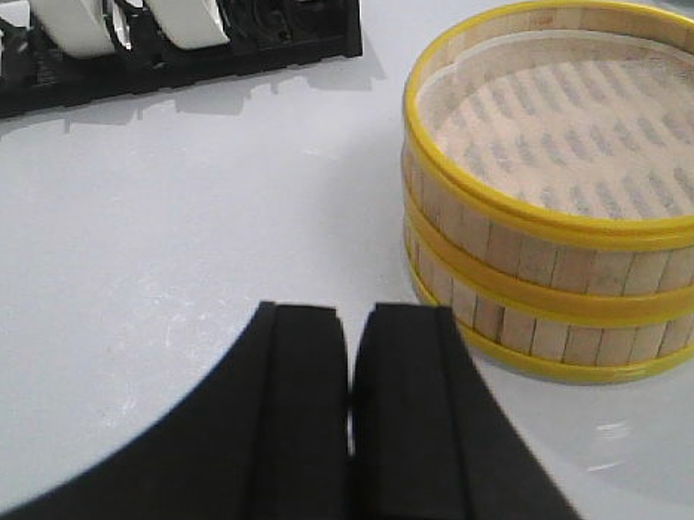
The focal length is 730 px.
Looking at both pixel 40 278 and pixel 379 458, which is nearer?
pixel 379 458

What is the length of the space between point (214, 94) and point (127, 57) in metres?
0.081

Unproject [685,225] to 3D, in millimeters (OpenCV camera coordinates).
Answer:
(158, -16, 340)

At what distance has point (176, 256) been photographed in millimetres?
522

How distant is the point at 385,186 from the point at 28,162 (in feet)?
0.971

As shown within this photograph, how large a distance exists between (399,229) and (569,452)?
19.1 cm

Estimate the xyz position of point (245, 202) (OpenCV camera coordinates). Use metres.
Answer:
(-0.077, -0.044, 0.554)

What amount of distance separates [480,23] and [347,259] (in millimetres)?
182

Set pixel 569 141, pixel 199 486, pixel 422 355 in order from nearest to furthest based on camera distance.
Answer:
pixel 199 486
pixel 422 355
pixel 569 141

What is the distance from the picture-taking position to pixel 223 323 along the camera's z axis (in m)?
0.479

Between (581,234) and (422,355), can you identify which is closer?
(422,355)

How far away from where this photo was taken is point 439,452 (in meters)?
0.083

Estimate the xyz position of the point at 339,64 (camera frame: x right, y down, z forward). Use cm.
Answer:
(-0.7, -18.2, 66.7)

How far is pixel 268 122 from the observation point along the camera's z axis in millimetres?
616

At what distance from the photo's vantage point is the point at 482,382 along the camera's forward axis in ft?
0.316

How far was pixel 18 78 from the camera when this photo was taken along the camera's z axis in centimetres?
63.8

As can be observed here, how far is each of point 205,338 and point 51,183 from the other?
0.701 ft

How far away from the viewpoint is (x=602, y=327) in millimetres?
396

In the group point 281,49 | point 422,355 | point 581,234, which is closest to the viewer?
point 422,355

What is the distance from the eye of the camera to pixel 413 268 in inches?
18.82

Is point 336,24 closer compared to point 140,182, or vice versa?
point 140,182

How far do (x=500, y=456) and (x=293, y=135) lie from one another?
0.538 metres

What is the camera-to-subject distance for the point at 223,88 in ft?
2.141
